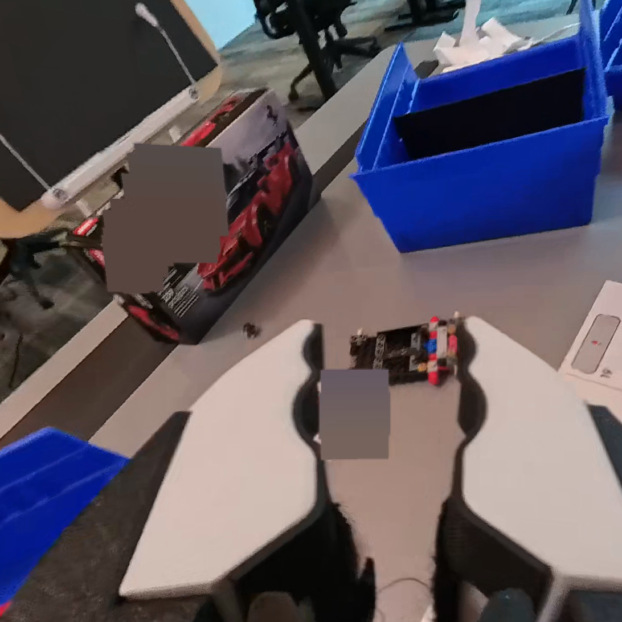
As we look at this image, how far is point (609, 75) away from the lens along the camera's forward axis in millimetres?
445

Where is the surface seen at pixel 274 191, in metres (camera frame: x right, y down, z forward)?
(-0.031, -0.136, 0.575)

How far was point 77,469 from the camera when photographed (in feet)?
1.143

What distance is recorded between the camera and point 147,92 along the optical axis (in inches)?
22.58

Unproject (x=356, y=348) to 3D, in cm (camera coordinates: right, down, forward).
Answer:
(4.6, 3.6, 40.4)

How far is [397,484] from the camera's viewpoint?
300 millimetres

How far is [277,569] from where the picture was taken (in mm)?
66

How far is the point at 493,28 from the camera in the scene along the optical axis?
2.380 ft

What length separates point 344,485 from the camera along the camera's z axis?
1.051ft

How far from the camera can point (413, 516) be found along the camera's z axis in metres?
0.280

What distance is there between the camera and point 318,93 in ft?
10.354

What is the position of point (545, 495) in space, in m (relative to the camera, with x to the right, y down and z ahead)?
(0.038, 0.030, 0.066)
